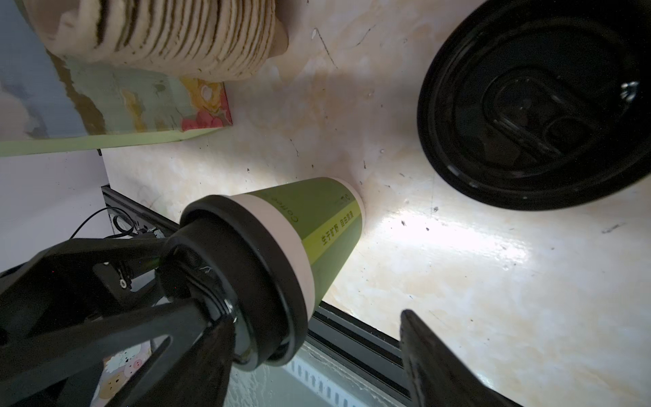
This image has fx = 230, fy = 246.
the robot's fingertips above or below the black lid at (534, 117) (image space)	Below.
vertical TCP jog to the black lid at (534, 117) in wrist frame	7.0 cm up.
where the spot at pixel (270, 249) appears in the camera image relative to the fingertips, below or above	Above.
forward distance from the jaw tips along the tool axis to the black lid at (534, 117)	5.3 cm.
